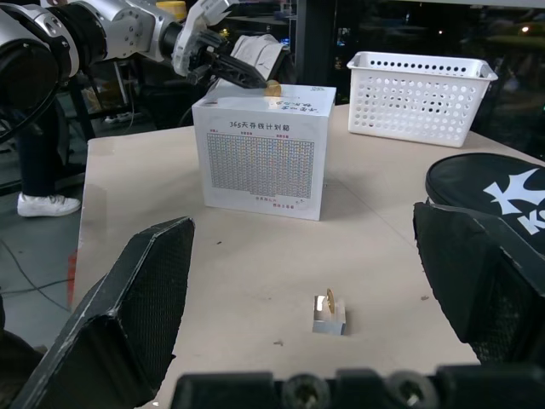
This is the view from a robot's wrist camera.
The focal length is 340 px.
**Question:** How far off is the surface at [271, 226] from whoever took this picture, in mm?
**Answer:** 443 mm

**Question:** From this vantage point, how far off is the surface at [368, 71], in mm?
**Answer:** 598 mm

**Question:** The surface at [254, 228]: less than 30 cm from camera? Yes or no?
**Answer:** No

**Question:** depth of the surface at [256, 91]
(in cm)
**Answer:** 45.1 cm

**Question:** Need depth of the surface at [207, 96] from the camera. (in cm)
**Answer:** 43.4 cm

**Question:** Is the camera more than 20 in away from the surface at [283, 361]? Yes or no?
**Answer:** No

